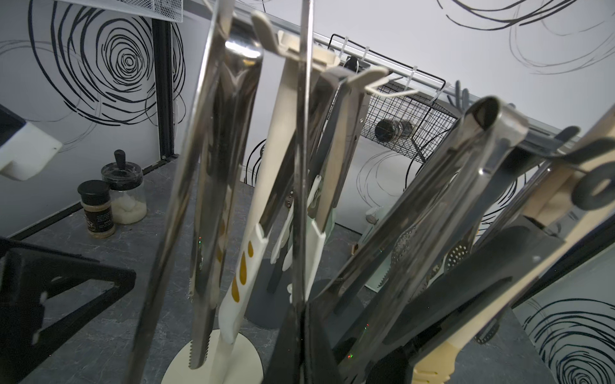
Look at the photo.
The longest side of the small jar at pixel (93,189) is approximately 10.9 centimetres.
